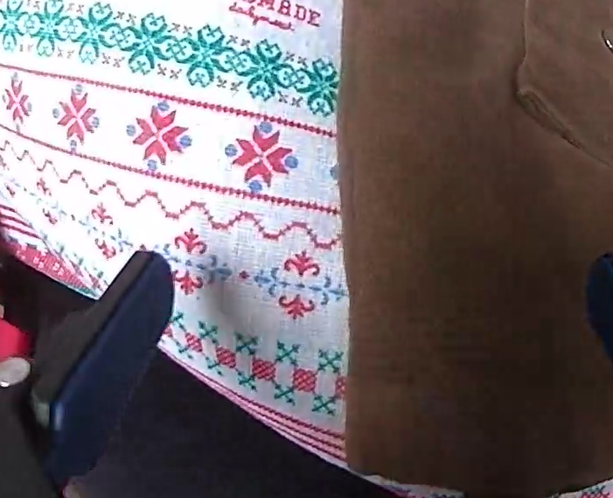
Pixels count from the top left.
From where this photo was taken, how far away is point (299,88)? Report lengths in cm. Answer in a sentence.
I'd say 14.4 centimetres.
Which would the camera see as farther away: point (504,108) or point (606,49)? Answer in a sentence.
Point (606,49), it's more distant.
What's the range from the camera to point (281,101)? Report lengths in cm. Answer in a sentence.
It's about 14.2 centimetres away.
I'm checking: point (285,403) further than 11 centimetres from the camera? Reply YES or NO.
YES
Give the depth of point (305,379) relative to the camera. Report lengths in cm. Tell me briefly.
14.7 centimetres from the camera.
